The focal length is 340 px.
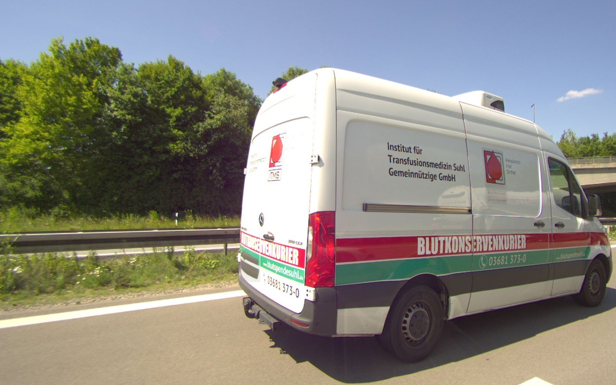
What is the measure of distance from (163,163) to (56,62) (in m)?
27.7

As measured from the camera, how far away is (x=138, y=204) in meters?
26.1

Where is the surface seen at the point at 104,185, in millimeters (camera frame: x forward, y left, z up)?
(25564, 15142, 450)

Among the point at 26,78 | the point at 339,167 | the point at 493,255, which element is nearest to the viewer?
the point at 26,78

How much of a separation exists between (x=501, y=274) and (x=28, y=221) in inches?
169

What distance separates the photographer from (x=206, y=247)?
2.16 m

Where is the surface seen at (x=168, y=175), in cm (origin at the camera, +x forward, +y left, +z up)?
(2762, 1130, 131)

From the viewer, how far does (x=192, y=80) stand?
2.26m

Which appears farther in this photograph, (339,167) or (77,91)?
(339,167)

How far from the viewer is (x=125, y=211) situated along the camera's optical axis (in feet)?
80.3

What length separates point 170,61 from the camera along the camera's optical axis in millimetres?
2227

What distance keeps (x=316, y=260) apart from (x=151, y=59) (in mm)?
1698

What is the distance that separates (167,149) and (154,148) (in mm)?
957

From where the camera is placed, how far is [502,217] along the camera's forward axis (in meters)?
3.82

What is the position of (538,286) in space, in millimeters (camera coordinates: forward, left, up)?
(4189, -2912, -1141)

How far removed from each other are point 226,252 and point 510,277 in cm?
311

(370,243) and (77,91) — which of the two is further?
(370,243)

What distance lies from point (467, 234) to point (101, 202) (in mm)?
27379

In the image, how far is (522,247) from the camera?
13.1ft

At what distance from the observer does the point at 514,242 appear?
12.9ft

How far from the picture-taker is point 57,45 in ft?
6.29

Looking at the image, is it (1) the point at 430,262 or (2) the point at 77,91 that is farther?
(1) the point at 430,262

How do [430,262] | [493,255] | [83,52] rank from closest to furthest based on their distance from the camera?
[83,52]
[430,262]
[493,255]
